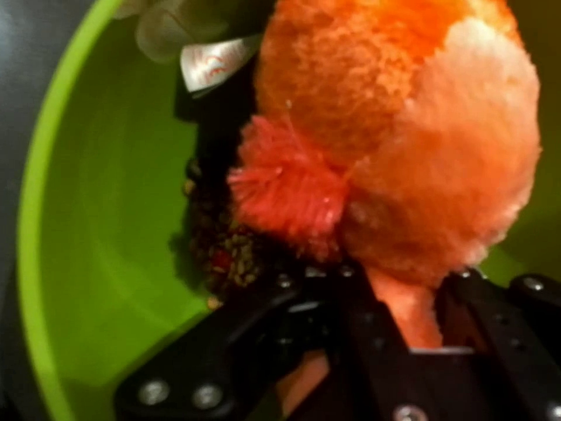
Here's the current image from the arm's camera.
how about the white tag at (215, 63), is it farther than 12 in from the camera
no
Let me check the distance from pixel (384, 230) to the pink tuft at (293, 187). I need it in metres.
roughly 0.028 m
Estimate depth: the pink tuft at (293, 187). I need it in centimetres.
roughly 12.0 cm
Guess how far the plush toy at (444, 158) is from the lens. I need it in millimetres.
roughly 108 mm
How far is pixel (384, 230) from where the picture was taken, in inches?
roughly 4.6 in
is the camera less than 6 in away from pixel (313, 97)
yes
